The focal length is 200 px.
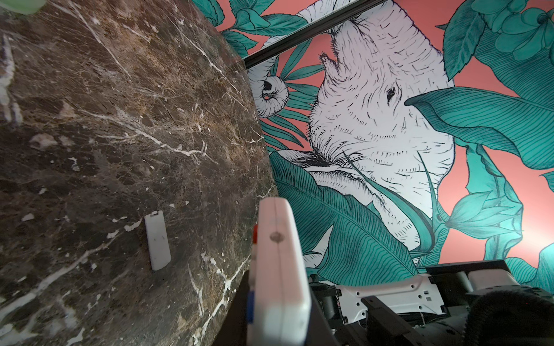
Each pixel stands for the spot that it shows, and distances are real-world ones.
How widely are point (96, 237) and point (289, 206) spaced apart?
20.2 centimetres

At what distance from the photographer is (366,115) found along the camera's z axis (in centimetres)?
71.7

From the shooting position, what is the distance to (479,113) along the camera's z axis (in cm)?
62.1

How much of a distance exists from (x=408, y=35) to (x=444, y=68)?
0.516ft

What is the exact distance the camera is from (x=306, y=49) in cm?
76.8

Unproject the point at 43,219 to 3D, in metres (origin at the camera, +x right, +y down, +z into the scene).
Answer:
(-0.183, 0.034, 0.150)

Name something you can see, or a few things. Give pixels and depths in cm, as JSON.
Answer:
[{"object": "small white battery cover", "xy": [157, 239], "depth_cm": 23.0}, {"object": "remote control", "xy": [278, 256], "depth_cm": 6.1}]

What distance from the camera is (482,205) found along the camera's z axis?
0.634 m

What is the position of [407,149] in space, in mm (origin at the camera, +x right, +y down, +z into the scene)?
(447, -75, 683)

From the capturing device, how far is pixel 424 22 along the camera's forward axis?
656 mm

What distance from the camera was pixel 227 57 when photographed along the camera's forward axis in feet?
1.976

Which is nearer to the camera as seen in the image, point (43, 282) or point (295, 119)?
point (43, 282)

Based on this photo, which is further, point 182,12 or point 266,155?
point 266,155

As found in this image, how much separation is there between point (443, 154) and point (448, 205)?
15.8 cm

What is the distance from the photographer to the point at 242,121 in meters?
0.588

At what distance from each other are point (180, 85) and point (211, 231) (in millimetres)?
251

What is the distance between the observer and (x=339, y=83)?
2.426 ft

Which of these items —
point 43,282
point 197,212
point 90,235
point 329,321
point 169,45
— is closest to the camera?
point 329,321
